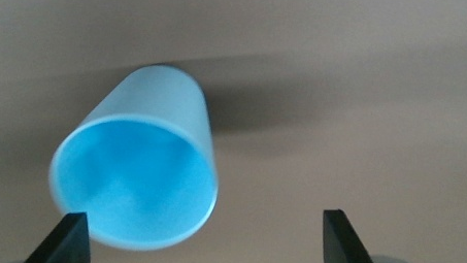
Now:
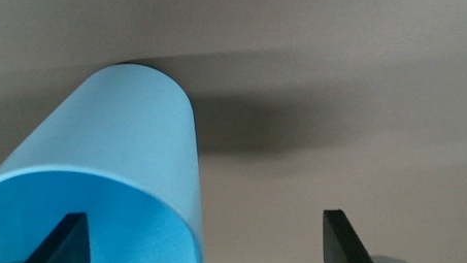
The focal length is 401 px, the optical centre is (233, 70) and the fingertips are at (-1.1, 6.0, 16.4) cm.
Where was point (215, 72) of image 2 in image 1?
[224, 71]
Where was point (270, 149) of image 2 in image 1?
[269, 130]
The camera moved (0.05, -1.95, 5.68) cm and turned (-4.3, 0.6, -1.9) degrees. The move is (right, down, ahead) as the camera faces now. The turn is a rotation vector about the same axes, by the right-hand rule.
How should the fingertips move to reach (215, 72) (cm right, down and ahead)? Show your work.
Same point in image 1: (224, 71)
Lens distortion: small
Without the rotation = (224, 71) rotated by (4.3, -0.6, 1.9) degrees = (220, 40)
Disparity in y = 40 − 72 = -32 px
Pixels from centre = 40 − 70 = -30 px
Depth = (focal length × move down − pixels from centre × move ahead) / disparity = (401 × (-1.95) − (-30) × 5.68) / (-32) = (-781.95 − (-170.4)) / (-32) = -611.55 / (-32) = 19.1 cm
Right of the camera = (x − centre x) × depth / focal length = (215 − 233) × 19.1 / 401 = -0.9 cm
Down from the camera = (y − centre y) × depth / focal length = (72 − 70) × 19.1 / 401 = 0.1 cm
Offset = (right, down, depth) − fingertips = (-0.9, 0.1, 19.1) − (-1.1, 6.0, 16.4) = (0.2, -5.9, 2.7) cm
Would closing now pinch that exact spot? no
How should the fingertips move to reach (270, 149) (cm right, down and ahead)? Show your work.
Same point in image 1: (269, 130)
Lens distortion: small
Without the rotation = (269, 130) rotated by (4.3, -0.6, 1.9) degrees = (263, 101)
Disparity in y = 101 − 149 = -48 px
Pixels from centre = 101 − 70 = 31 px
Depth = (focal length × move down − pixels from centre × move ahead) / disparity = (401 × (-1.95) − 31 × 5.68) / (-48) = (-781.95 − 176.08) / (-48) = -958.03 / (-48) = 20.0 cm
Right of the camera = (x − centre x) × depth / focal length = (270 − 233) × 20.0 / 401 = 1.8 cm
Down from the camera = (y − centre y) × depth / focal length = (149 − 70) × 20.0 / 401 = 3.9 cm
Offset = (right, down, depth) − fingertips = (1.8, 3.9, 20.0) − (-1.1, 6.0, 16.4) = (2.9, -2.1, 3.6) cm
Would closing now pinch that exact spot? no
